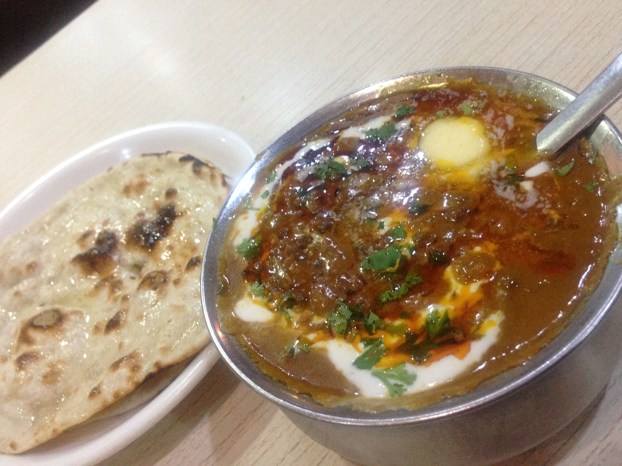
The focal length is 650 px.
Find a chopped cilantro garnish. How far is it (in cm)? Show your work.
Pixel: (400, 289)
Endpoints: (379, 302), (420, 276)
Size in the image = √((420 - 379)² + (302 - 276)²) = 49 px
Actual size ≈ 1.6 cm
Distance from the camera = focal length · actual size / size in the image = 650 · 1.6 / 49 = 21.2 cm
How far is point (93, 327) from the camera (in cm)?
28.4
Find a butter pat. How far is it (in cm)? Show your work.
Pixel: (454, 141)
Endpoints: (419, 145), (487, 139)
Size in the image = √((487 - 419)² + (145 - 139)²) = 68 px
Actual size ≈ 2.6 cm
Distance from the camera = focal length · actual size / size in the image = 650 · 2.6 / 68 = 24.9 cm
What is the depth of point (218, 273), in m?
0.247
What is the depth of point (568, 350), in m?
0.178
